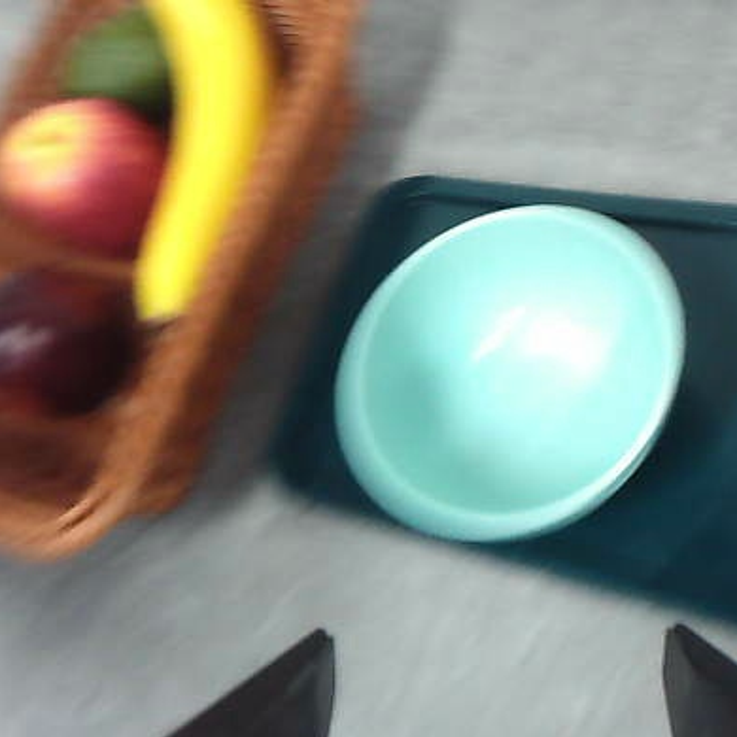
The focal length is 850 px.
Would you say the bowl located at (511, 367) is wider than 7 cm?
yes
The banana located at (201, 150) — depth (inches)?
15.0 in
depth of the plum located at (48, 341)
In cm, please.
37.4 cm
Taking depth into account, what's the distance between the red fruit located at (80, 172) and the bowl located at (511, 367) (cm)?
21.8 cm
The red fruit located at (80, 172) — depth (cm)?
38.8 cm
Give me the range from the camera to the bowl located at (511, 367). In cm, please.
35.1 cm
